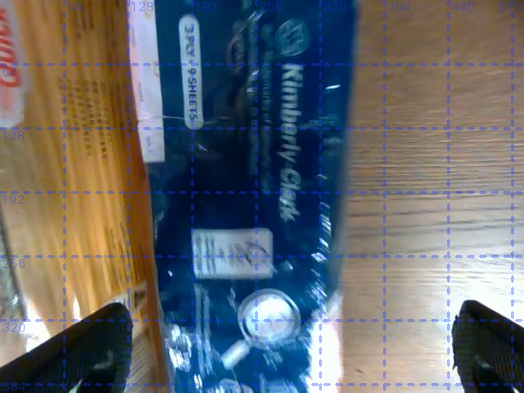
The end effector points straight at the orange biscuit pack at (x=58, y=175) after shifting 75 mm left and 31 mm up.
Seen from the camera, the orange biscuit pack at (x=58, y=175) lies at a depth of 108 mm.
